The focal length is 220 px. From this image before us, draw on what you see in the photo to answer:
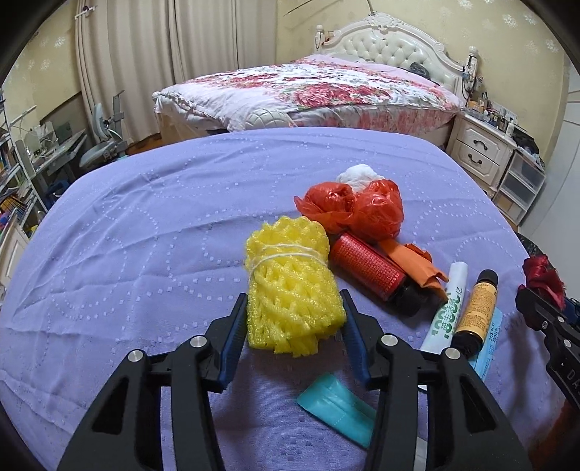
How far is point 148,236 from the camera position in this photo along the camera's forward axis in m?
0.177

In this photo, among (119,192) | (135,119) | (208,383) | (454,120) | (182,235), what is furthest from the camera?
(135,119)

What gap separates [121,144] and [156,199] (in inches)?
81.68

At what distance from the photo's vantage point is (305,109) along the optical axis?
1.574 feet

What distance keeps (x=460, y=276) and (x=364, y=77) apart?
1433 mm

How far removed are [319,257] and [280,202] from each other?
0.102 m

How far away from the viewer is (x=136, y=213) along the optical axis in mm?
200

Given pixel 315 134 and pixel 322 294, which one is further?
pixel 315 134

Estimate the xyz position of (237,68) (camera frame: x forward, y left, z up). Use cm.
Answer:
(209.6, 70.0, 220.5)

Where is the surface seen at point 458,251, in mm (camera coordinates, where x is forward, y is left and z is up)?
(160, -148, -7)

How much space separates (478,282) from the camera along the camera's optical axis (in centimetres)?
12.3

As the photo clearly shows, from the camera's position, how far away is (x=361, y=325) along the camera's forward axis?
0.283 ft

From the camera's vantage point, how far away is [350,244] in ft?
0.456

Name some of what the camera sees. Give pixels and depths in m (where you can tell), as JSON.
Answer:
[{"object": "yellow foam net", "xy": [290, 279]}, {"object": "blue packet", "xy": [489, 344]}, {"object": "white tube", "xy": [448, 308], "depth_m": 0.115}]

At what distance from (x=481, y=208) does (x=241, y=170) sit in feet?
0.982

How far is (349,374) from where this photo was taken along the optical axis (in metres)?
0.106

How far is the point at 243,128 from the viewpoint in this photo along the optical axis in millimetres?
407

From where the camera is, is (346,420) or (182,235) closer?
(346,420)
